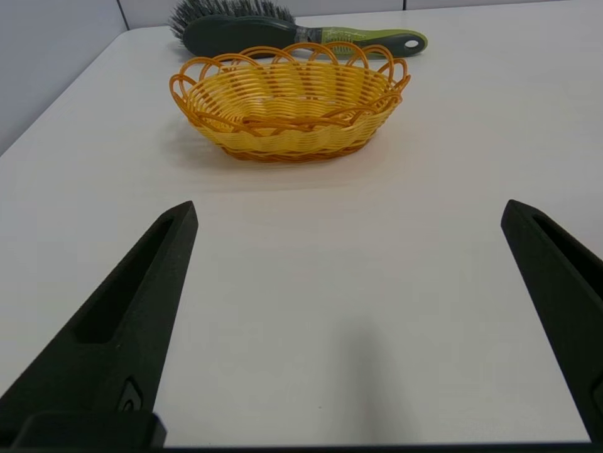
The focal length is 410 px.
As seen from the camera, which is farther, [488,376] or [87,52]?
[87,52]

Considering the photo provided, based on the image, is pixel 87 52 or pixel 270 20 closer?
pixel 270 20

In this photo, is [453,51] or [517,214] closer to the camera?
[517,214]

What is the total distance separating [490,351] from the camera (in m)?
0.188

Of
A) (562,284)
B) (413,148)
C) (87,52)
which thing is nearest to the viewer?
(562,284)

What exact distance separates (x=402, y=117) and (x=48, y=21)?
0.401 metres

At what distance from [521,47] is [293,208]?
374 mm

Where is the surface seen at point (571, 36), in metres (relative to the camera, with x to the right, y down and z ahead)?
(0.329, -0.232, 0.473)

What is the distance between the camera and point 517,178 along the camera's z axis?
0.283 m

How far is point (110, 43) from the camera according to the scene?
58.3 centimetres

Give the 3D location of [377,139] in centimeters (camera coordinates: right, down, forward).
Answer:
(6.4, -7.3, 34.0)

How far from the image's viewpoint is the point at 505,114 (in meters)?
0.352

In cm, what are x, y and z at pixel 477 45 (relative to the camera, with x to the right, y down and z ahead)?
(21.1, -21.7, 47.4)

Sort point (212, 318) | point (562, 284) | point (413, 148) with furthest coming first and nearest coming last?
1. point (413, 148)
2. point (212, 318)
3. point (562, 284)

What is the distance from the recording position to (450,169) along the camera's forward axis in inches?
11.77

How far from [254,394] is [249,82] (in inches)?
10.61

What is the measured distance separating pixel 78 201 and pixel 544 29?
562mm

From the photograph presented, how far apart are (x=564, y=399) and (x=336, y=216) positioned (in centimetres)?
16.0

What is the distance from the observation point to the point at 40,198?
321 mm

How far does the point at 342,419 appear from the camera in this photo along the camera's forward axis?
17.2 centimetres

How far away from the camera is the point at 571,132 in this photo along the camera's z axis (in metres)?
0.321

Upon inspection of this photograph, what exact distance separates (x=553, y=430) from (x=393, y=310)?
8.6 cm

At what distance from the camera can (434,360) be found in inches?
7.40
